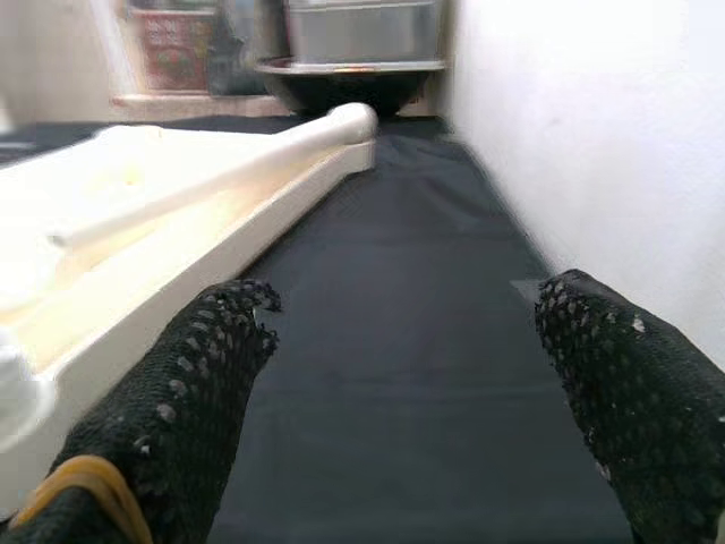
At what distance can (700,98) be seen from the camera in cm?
22.9

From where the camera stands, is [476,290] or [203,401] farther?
[476,290]

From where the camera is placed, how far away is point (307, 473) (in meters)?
0.20

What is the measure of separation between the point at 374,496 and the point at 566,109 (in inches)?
12.78

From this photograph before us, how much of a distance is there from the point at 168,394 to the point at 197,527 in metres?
0.02

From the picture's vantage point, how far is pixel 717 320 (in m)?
0.22

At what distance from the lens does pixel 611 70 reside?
30.4 centimetres

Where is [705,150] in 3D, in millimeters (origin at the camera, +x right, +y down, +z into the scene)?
(170, -58, 226)

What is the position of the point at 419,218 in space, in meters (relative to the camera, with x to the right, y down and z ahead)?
(0.058, -0.050, 0.465)

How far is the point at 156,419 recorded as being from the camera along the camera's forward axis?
5.8 centimetres

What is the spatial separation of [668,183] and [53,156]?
0.58 m

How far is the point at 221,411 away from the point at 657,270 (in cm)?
26.9

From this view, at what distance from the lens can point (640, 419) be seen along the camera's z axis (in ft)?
0.22

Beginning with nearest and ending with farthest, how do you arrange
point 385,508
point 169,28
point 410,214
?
point 385,508 < point 410,214 < point 169,28

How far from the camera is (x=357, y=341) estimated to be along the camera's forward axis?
29.0 cm

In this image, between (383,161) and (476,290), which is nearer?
(476,290)

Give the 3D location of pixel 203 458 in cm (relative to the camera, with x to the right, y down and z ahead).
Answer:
(-2.3, 2.8, 6.6)

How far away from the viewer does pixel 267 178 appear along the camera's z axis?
45.6cm

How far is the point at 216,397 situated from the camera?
0.232ft

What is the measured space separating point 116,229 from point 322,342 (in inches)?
6.83

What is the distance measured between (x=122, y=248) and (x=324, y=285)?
0.492 feet

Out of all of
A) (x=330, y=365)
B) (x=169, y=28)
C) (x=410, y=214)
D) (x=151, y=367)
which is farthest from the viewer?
(x=169, y=28)

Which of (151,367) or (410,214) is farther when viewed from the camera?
(410,214)
